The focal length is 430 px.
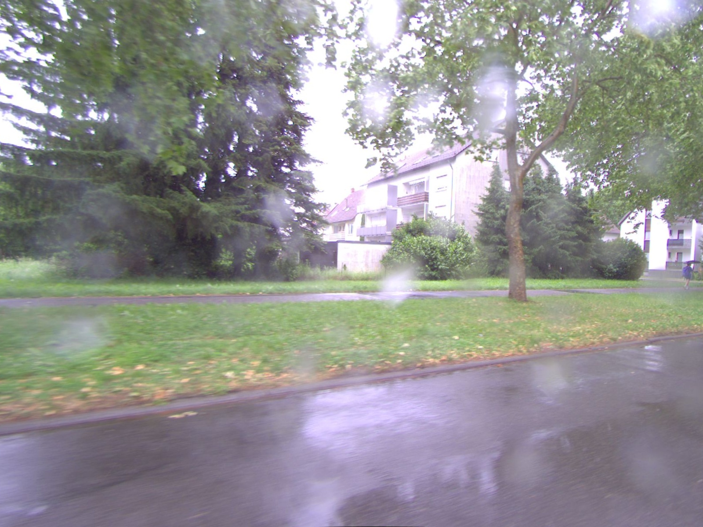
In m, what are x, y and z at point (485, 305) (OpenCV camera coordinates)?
(3.57, 1.07, 11.31)

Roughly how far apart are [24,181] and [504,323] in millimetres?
17196

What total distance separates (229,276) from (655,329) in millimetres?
18990

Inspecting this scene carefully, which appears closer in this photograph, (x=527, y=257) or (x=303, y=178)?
(x=303, y=178)

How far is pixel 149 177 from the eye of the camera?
2257 centimetres

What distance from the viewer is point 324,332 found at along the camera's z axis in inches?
282

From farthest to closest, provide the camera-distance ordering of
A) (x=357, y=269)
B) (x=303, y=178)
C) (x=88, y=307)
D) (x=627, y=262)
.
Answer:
1. (x=627, y=262)
2. (x=357, y=269)
3. (x=303, y=178)
4. (x=88, y=307)

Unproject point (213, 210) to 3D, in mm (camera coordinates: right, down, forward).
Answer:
(-5544, -2050, 17858)

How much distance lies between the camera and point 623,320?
9916 mm

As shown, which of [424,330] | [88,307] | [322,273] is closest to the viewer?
[424,330]

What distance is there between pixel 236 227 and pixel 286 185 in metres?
5.09

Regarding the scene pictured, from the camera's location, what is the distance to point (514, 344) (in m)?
7.22

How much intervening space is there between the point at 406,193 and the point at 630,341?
3797 cm

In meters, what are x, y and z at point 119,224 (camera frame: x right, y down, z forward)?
(-9.56, -1.54, 18.52)

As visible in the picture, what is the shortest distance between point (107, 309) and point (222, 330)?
2884 millimetres

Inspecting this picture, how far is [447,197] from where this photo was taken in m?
39.3

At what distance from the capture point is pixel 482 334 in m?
7.76

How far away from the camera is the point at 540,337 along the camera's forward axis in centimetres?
781

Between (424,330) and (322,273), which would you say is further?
(322,273)

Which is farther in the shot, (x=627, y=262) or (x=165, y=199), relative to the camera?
(x=627, y=262)

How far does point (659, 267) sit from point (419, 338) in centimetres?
6184

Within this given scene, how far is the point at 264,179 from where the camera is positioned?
73.9 ft

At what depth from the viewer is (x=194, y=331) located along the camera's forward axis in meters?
7.20
